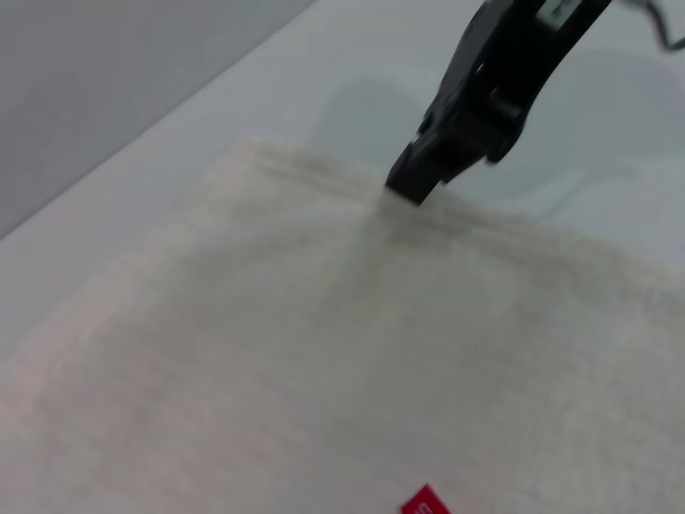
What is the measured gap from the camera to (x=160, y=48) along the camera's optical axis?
14.97 inches

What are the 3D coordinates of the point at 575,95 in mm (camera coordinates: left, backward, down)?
(-132, -363, -91)

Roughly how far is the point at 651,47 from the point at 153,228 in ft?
0.990

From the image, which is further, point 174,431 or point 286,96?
point 286,96

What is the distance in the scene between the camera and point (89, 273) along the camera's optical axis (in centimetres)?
32.1

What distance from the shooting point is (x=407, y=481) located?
0.228 meters

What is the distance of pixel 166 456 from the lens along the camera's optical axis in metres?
0.247

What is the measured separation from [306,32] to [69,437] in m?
0.310

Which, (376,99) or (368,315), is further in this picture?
(376,99)

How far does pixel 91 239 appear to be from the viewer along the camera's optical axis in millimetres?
338

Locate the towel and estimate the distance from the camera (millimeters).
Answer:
(322, 354), 269 millimeters

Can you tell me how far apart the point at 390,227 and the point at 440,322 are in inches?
2.43

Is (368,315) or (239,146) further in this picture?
(239,146)

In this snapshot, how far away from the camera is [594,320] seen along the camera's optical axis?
10.30 inches

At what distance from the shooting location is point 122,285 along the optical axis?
1.024ft

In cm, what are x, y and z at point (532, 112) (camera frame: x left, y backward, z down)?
(-10.8, -35.9, -8.0)

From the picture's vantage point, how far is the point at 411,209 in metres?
0.319

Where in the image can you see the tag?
(425, 501)

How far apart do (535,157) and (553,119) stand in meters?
0.034
